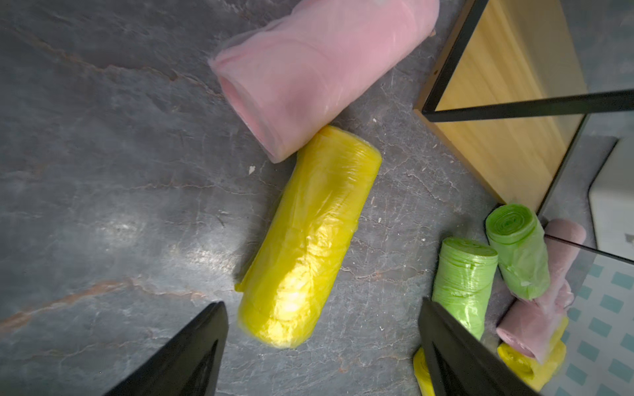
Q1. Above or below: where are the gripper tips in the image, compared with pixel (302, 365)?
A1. above

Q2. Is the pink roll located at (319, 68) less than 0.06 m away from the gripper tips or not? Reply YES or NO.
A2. NO

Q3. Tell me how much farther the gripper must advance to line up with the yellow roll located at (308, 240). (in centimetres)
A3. 4.4 cm

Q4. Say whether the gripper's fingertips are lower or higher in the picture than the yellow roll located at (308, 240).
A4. lower

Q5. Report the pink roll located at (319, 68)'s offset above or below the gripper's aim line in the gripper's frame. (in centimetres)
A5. 9.0 cm up

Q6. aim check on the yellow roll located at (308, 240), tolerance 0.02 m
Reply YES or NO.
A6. YES

